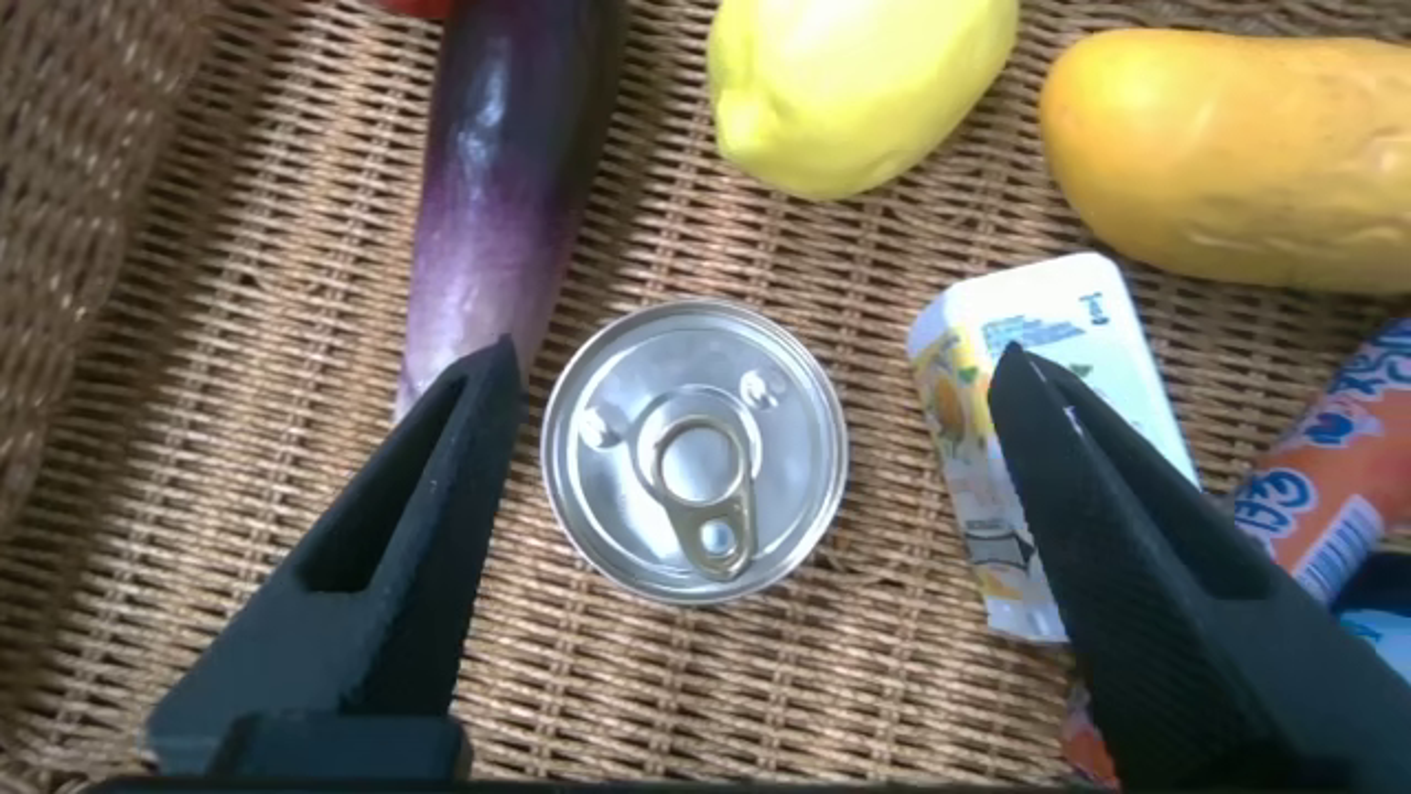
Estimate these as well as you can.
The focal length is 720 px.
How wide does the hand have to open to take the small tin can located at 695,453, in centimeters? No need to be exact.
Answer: 6
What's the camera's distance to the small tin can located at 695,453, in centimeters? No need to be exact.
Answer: 15
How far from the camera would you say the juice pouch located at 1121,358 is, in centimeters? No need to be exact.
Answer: 15
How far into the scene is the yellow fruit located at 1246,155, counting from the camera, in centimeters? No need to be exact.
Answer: 16
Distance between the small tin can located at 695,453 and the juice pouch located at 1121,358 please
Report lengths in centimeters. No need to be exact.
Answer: 9
